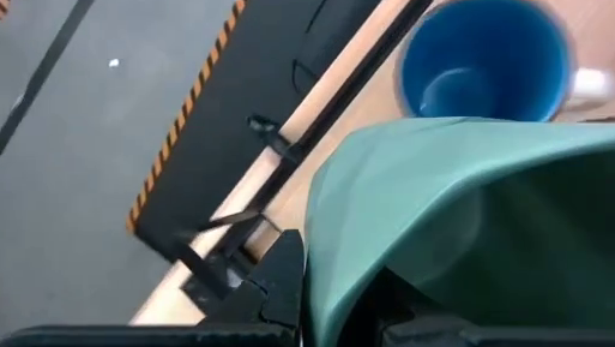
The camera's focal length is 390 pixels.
Depth of the point at [291, 66] from the viewer in cm? Tell me briefly.
=> It's 124.5 centimeters away.
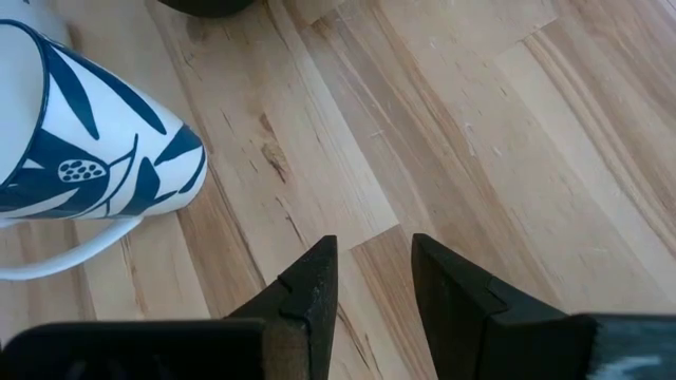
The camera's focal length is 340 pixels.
Depth of the point at [361, 321] from the viewer in cm? Tell me briefly.
=> It's 18.6 centimeters away.
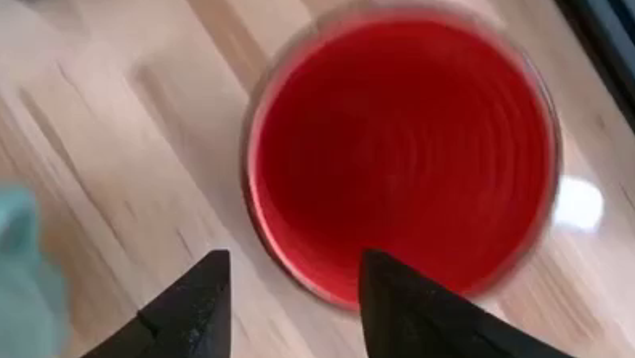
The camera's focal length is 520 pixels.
Depth of the point at [5, 289] from the viewer in cm? Tell me briefly.
=> It's 17.3 centimeters away.
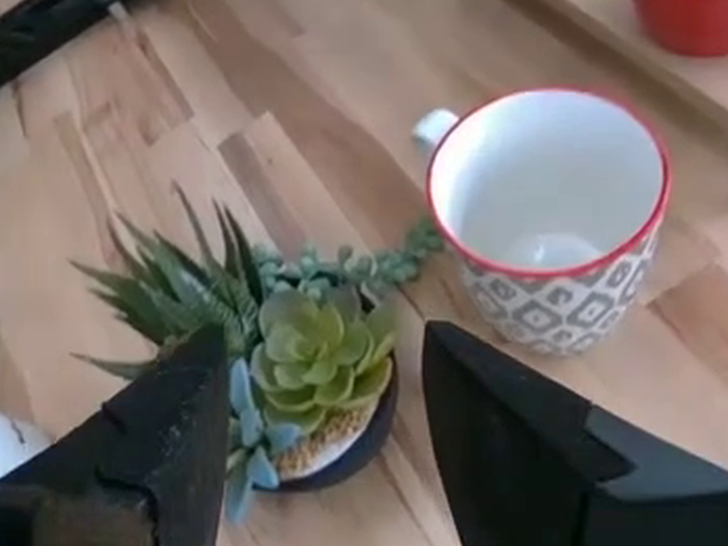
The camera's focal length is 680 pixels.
Depth of the point at [553, 130] from the viewer in cm? Tell me briefly.
=> It's 28.6 centimeters away.
